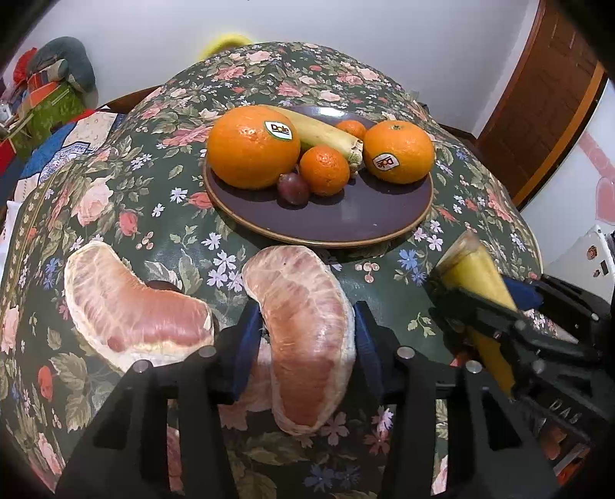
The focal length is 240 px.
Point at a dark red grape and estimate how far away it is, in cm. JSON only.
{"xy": [292, 189], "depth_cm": 15.3}
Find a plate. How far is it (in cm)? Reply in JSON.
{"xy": [345, 223], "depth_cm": 16.0}
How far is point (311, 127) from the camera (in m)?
0.174
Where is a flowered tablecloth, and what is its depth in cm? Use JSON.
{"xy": [115, 184], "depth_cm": 14.4}
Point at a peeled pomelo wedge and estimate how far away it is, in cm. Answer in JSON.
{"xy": [306, 338], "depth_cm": 9.8}
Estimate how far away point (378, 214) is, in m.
0.167
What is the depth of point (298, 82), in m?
0.358
